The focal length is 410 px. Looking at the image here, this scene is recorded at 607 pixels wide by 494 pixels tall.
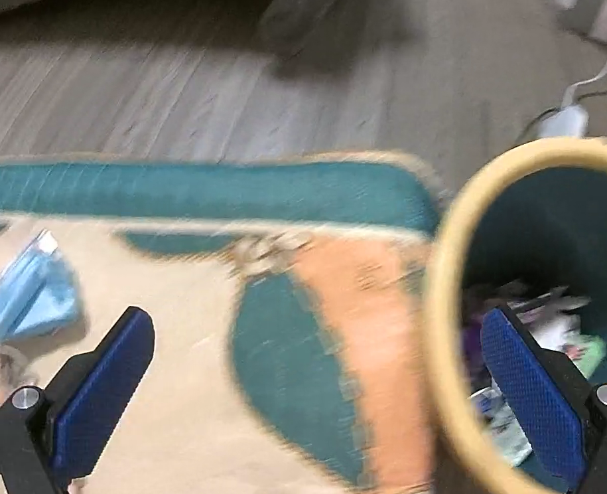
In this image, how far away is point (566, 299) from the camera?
0.349 meters

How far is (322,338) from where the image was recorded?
0.220 m

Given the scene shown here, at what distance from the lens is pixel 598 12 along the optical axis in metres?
0.581

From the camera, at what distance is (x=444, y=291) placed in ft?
0.649

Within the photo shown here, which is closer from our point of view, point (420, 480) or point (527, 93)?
point (420, 480)

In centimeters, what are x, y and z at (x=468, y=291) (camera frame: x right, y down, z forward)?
(16.5, 4.7, 38.7)

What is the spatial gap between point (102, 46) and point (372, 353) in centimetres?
78.4

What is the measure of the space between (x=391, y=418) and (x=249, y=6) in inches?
29.87

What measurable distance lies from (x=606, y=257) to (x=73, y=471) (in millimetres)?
386

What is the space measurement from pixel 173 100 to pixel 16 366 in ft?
1.619

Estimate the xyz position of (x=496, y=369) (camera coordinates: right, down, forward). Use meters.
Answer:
(0.052, 0.035, 0.099)

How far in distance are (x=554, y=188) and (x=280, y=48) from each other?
52.4 cm

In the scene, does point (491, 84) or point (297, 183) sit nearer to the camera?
point (297, 183)

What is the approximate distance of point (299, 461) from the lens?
0.635ft

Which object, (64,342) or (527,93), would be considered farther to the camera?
(527,93)

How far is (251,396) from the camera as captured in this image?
211mm

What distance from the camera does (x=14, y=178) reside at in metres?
0.274

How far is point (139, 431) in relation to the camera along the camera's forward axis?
20.8cm

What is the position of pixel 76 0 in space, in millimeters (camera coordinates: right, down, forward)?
(-578, -589, 764)

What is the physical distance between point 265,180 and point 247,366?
0.113m

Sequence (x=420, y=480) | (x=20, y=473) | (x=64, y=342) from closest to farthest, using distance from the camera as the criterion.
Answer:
(x=20, y=473)
(x=420, y=480)
(x=64, y=342)

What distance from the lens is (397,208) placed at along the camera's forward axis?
0.248 metres

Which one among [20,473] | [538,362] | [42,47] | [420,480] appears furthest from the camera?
[42,47]
